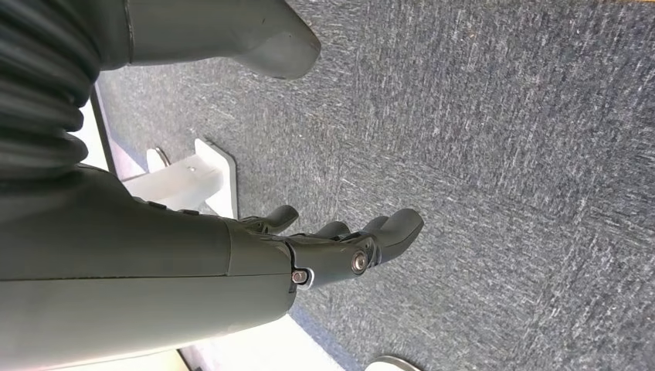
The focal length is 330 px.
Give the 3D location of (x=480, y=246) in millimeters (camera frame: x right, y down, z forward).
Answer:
(316, 117, 678)

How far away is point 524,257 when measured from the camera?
2.038 feet

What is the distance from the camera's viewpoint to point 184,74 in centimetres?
142.8

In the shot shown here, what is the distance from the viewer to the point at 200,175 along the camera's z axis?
135.3 centimetres

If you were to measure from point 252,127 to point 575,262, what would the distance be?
38.45 inches

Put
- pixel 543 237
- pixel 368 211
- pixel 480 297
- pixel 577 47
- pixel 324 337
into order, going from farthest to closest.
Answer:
pixel 324 337, pixel 368 211, pixel 480 297, pixel 543 237, pixel 577 47

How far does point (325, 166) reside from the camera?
0.951m

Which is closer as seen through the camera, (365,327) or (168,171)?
(365,327)

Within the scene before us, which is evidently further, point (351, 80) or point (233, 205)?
point (233, 205)

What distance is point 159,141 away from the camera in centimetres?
193.8

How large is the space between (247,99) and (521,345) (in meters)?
1.029

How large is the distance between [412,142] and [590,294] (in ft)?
1.372

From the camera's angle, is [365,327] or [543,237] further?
[365,327]

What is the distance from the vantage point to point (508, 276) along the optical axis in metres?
0.653

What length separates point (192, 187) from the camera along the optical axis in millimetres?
1302

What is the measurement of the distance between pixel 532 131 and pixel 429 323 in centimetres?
52.9

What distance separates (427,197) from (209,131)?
1028mm

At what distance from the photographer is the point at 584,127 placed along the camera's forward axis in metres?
0.496

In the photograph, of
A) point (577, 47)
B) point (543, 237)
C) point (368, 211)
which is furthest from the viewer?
point (368, 211)

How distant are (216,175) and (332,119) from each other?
696 mm

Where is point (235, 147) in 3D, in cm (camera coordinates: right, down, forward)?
(-35.6, -16.7, 129.9)

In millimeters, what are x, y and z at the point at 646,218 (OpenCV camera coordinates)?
(465, 41, 478)

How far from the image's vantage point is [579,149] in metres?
0.508
